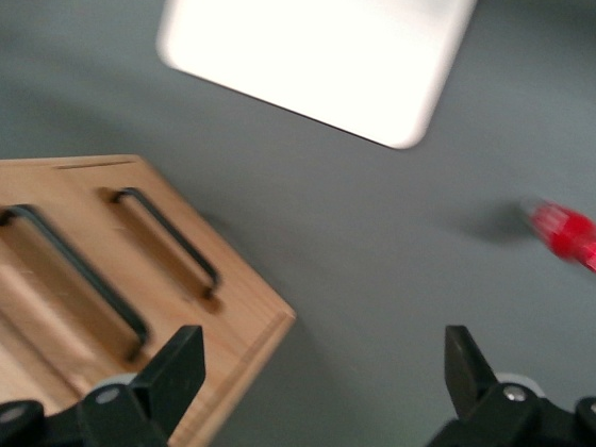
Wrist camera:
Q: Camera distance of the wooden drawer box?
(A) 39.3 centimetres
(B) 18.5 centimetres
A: A
